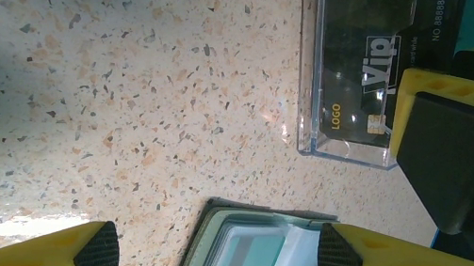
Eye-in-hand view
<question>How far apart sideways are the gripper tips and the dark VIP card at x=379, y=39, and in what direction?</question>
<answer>Around 8.1 cm to the right.</answer>
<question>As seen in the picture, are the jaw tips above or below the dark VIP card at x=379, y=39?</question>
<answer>The jaw tips appear below the dark VIP card at x=379, y=39 in the picture.</answer>
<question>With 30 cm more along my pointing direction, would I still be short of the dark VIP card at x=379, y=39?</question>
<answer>no</answer>
